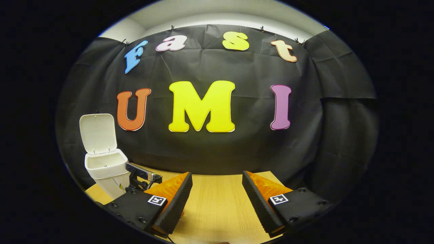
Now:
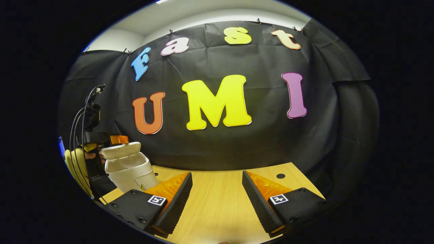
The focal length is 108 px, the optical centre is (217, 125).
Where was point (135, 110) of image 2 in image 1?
[119, 104]
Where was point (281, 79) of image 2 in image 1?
[270, 90]
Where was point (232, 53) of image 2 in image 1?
[226, 57]
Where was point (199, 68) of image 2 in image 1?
[190, 69]
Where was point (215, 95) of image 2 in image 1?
[201, 98]
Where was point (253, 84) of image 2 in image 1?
[241, 93]
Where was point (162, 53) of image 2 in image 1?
[157, 48]
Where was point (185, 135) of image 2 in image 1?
[166, 136]
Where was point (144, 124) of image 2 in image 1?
[126, 120]
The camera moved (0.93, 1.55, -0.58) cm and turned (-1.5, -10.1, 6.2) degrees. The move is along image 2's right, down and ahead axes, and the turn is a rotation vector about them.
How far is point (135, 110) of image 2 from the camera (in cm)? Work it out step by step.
Match in image 1: (119, 104)
Lens distortion: too large to triangulate
Estimated depth ≈ 66.7 cm
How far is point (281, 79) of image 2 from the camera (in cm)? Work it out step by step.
Match in image 1: (270, 90)
Lens distortion: too large to triangulate
Estimated depth ≈ 48.8 cm
